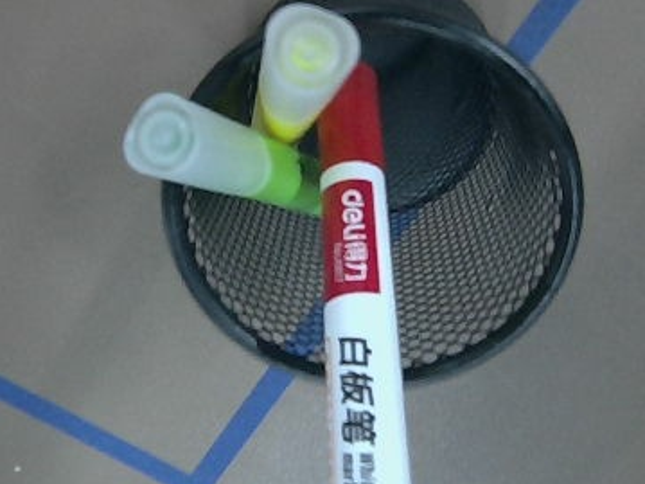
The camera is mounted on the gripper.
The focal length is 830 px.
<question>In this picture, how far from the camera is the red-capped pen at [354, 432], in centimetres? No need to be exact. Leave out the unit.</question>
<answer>15</answer>
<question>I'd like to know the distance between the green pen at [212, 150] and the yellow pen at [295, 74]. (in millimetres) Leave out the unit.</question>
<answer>21</answer>
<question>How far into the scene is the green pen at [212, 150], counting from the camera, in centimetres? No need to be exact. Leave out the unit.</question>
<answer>16</answer>
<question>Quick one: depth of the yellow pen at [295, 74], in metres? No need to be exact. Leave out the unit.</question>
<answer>0.16</answer>
